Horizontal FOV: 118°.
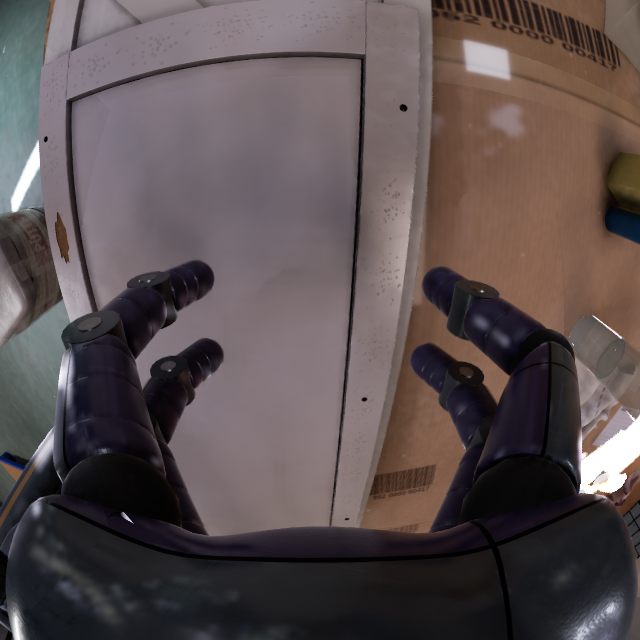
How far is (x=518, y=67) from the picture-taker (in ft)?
0.57

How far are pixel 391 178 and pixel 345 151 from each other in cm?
3.9

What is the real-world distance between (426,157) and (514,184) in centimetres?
9.9

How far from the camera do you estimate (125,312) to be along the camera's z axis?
0.09m

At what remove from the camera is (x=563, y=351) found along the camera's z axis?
0.07 meters

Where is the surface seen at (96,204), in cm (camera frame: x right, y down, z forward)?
(-19.5, -10.1, 20.9)

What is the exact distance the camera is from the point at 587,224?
0.24m

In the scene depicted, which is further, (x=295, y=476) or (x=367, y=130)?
(x=295, y=476)

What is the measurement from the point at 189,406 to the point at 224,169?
24.3cm

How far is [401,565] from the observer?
0.02m

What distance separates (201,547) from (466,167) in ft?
0.95

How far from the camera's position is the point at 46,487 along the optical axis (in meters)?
0.50

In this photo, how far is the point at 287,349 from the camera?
277 millimetres

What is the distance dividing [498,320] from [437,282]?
41mm

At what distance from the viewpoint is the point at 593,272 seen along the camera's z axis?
0.27 m

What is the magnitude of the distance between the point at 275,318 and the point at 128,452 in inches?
8.65

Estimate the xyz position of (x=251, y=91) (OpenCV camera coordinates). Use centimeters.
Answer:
(-4.9, -16.4, 17.8)

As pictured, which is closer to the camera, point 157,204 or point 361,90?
point 361,90

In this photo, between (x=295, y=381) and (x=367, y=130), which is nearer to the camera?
(x=367, y=130)

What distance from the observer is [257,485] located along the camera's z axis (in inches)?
15.04

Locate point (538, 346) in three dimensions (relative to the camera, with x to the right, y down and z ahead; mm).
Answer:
(66, 8, 77)
